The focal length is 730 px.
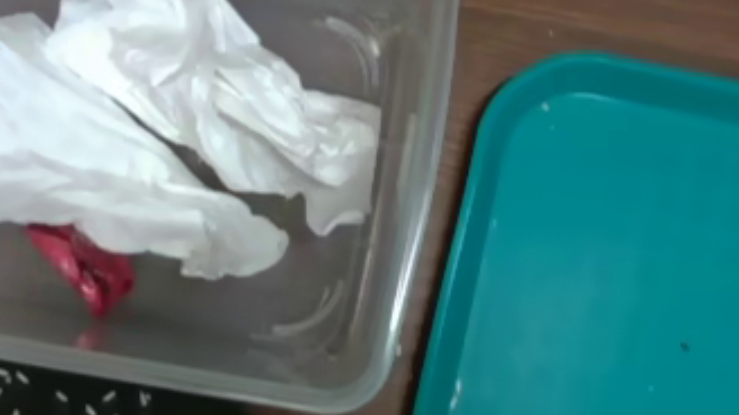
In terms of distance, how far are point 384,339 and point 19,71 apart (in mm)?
195

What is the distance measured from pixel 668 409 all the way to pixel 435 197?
139mm

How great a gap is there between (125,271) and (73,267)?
23mm

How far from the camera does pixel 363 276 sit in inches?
13.02

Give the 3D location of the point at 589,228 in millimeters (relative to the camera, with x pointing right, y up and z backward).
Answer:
(99, -10, -338)

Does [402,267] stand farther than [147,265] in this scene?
No

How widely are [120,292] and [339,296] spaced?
98 mm

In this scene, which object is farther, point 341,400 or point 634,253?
point 634,253

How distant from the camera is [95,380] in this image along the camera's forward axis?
323mm

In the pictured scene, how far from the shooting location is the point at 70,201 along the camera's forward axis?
0.296m

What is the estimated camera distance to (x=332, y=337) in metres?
0.326

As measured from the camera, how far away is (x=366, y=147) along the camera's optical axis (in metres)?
0.323

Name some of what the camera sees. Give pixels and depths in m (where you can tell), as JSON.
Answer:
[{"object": "clear tub", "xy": [413, 129]}, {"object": "crumpled napkin", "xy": [118, 129], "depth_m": 0.306}]

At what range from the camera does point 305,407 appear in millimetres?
227

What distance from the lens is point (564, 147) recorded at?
13.53 inches

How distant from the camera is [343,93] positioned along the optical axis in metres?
0.345

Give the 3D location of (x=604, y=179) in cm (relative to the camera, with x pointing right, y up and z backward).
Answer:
(10.6, 1.2, -34.1)

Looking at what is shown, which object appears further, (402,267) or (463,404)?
(463,404)
